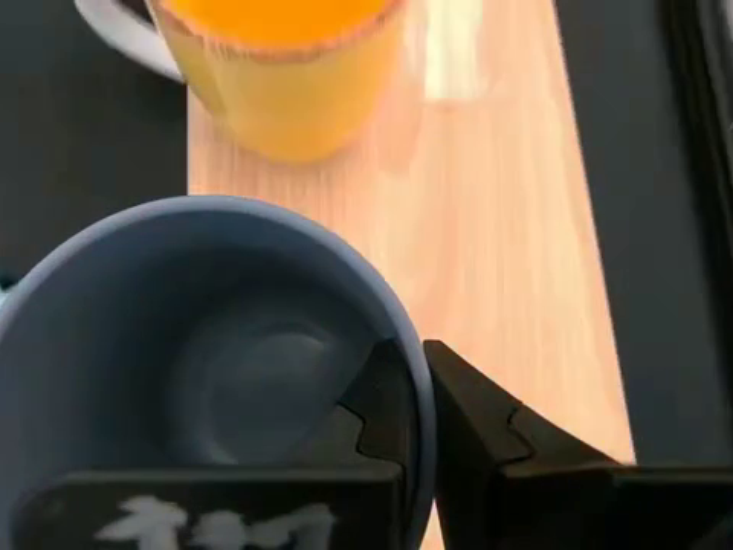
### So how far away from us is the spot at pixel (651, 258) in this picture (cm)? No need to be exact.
29

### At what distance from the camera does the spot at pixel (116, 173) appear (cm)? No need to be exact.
27

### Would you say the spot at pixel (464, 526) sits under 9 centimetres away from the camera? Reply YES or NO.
YES

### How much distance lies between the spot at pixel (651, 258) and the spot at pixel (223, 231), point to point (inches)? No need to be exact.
11

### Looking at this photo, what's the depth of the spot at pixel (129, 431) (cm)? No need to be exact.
12

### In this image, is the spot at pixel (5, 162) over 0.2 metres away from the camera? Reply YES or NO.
YES

